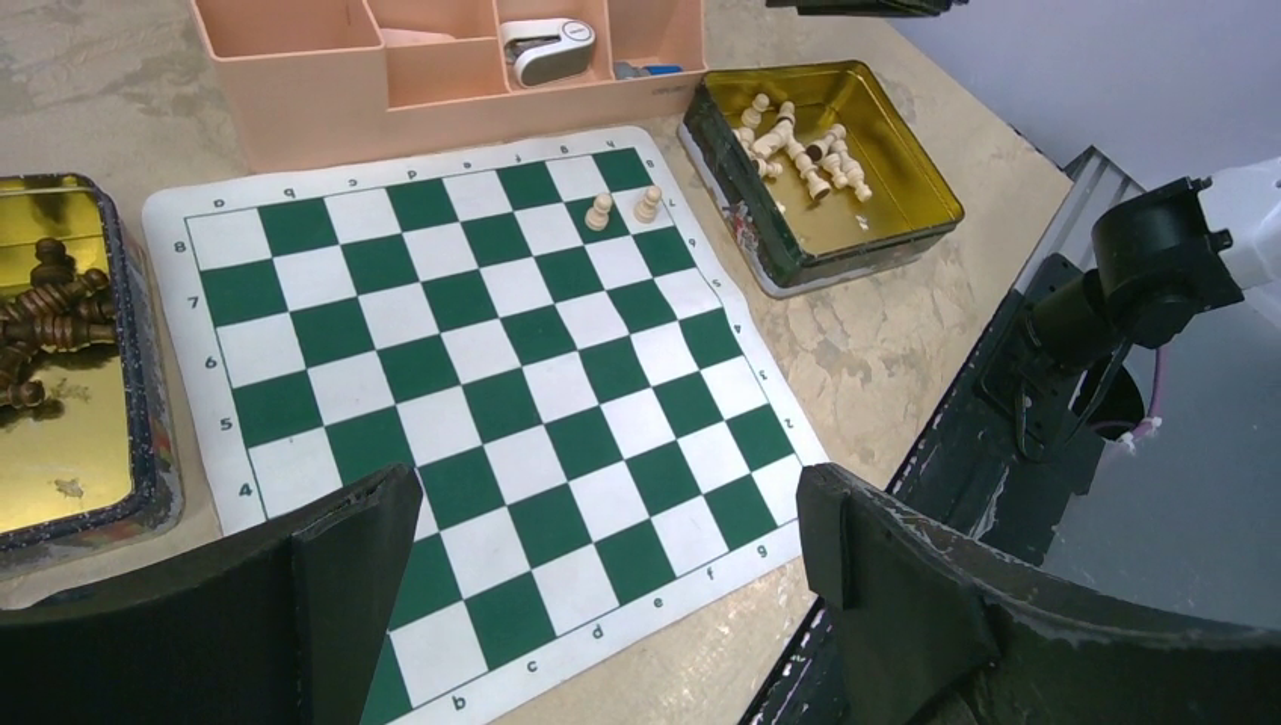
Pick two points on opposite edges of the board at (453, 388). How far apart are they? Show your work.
Actual size ≈ 33.7 cm
Edges: (218, 512), (713, 253)
Apparent size = √((713 − 218)² + (512 − 253)²) = 559 px
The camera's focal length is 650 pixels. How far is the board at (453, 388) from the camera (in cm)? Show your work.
Distance from the camera = focal length × actual size / apparent size = 650 × 33.7 / 559 = 39.2 cm
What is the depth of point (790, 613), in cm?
37.9
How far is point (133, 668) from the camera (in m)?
0.065
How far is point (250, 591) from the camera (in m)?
0.084
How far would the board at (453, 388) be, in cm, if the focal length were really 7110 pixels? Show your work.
Distance from the camera = focal length × actual size / apparent size = 7110 × 33.7 / 559 = 428.6 cm
